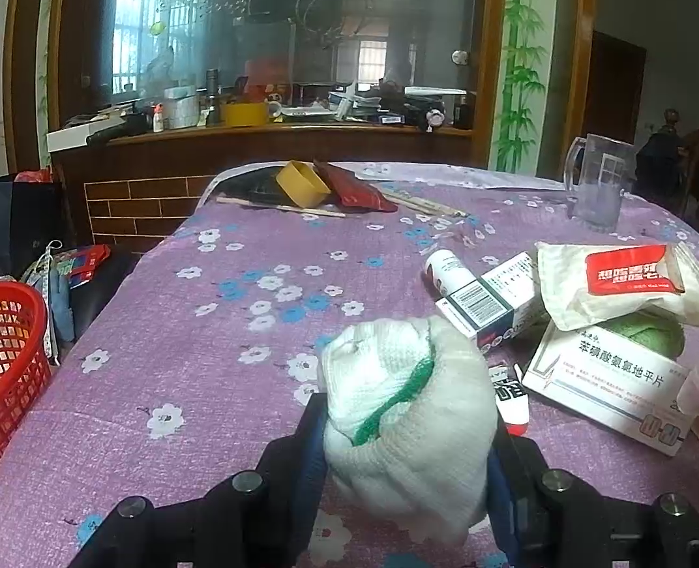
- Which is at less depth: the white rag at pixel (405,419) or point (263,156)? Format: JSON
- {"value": "white rag at pixel (405,419)"}
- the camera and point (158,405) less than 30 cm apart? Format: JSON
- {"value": true}
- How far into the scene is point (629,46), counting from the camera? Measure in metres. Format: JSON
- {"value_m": 3.189}
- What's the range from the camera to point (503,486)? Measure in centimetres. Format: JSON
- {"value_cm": 7.5}
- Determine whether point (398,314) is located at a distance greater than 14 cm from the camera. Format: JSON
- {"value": true}
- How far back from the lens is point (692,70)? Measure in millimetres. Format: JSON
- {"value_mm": 2938}
